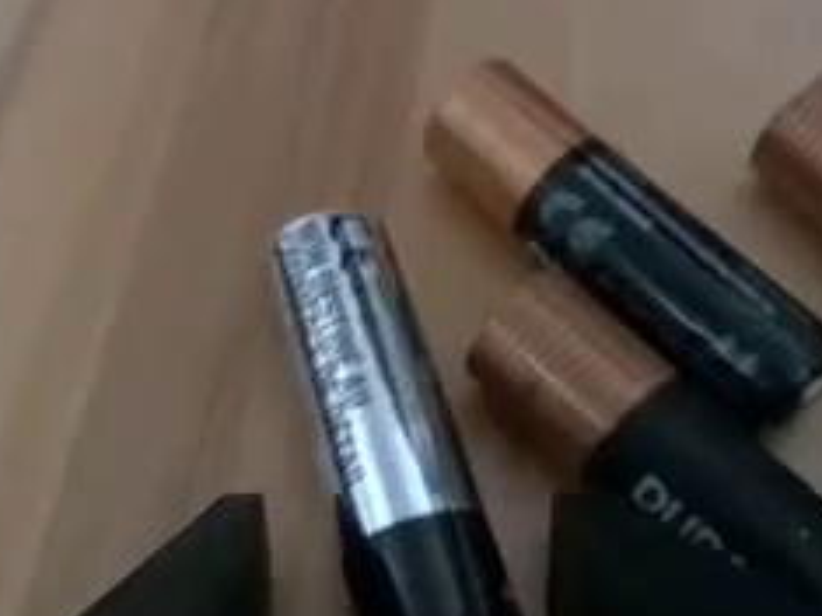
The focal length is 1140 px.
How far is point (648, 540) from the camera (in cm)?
9.1
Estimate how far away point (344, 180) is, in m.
0.131
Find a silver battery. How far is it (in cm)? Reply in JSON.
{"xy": [390, 453], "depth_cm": 10.3}
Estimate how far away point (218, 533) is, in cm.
9.4
